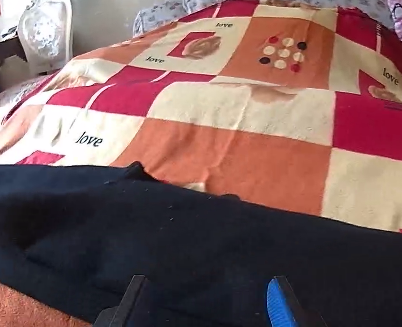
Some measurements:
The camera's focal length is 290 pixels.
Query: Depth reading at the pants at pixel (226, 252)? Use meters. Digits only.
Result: 0.183
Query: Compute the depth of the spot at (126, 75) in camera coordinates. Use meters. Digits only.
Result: 0.696
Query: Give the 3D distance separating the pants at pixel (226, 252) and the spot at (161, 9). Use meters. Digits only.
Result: 1.138
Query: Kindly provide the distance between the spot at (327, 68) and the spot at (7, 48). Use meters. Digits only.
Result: 1.769
